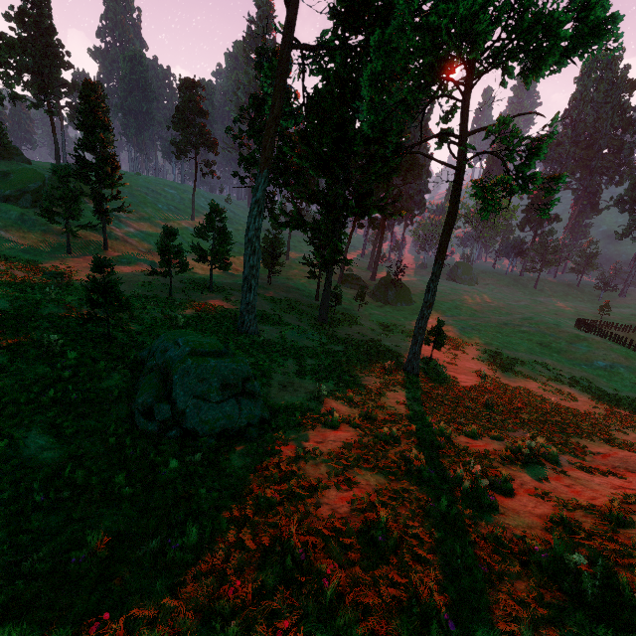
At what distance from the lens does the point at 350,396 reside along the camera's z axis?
1417cm

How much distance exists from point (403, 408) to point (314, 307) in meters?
24.4

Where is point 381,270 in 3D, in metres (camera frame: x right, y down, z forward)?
(15.39, -11.51, 77.56)

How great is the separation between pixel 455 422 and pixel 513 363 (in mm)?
20743

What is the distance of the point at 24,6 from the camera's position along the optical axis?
4347 cm

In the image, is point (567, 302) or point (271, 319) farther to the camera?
point (567, 302)

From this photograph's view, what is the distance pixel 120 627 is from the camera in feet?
13.3

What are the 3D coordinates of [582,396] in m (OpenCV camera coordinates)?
(20.36, 6.00, 24.45)

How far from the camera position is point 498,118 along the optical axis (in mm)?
14688

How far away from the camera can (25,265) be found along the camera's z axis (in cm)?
2611

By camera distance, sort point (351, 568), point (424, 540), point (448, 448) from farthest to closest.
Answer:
point (448, 448), point (424, 540), point (351, 568)

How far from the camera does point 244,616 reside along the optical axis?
4.12m

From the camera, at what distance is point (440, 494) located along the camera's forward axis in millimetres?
7195

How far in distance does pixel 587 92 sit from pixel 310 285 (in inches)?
3434

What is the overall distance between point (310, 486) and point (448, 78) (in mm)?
19321

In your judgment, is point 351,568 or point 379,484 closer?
point 351,568

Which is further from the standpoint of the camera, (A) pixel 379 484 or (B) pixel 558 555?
(A) pixel 379 484

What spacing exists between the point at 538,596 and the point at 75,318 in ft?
60.3

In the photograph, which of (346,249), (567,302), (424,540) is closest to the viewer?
(424,540)

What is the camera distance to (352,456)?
8.61 metres

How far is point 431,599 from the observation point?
13.8ft

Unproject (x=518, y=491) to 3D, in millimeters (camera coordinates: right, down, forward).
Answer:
(5116, 4431, 8125)

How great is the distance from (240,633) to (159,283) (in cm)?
3173
